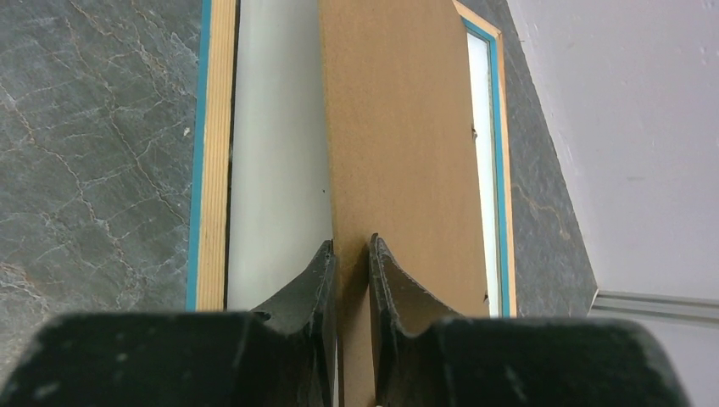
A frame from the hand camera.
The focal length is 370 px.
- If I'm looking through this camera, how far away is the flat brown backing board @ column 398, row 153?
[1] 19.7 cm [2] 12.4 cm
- [1] 19.7 cm
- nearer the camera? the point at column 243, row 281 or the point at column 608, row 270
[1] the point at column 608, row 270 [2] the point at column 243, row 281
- [2] the point at column 243, row 281
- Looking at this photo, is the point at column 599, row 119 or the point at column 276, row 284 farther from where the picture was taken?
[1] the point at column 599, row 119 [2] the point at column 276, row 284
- [1] the point at column 599, row 119
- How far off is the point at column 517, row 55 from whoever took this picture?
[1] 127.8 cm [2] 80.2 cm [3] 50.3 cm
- [3] 50.3 cm
